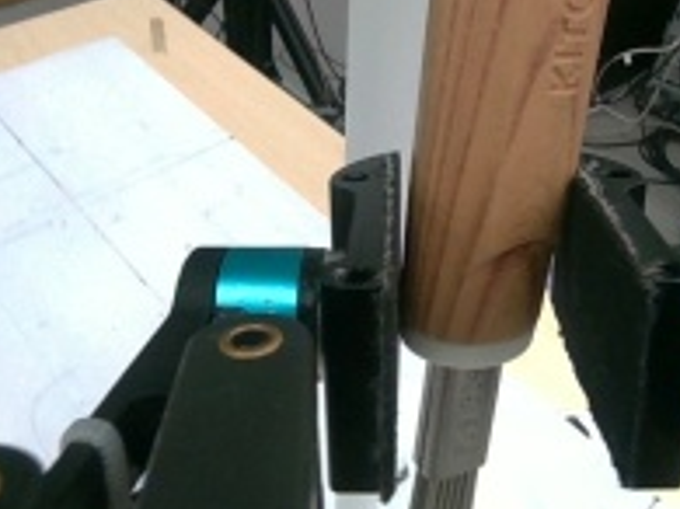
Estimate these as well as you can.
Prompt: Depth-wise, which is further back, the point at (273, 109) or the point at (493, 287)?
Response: The point at (273, 109)

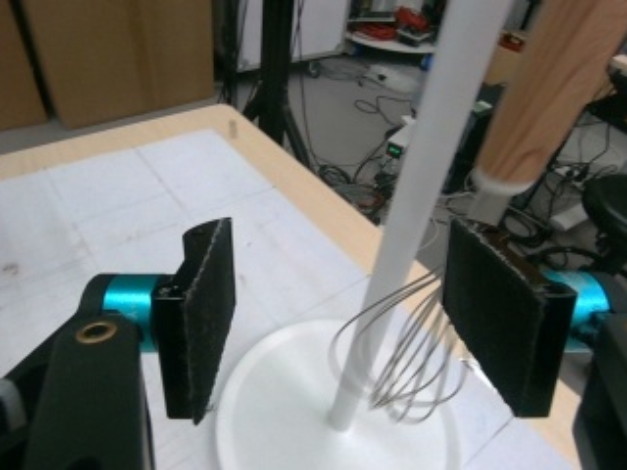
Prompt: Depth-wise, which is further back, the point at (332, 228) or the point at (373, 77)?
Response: The point at (373, 77)

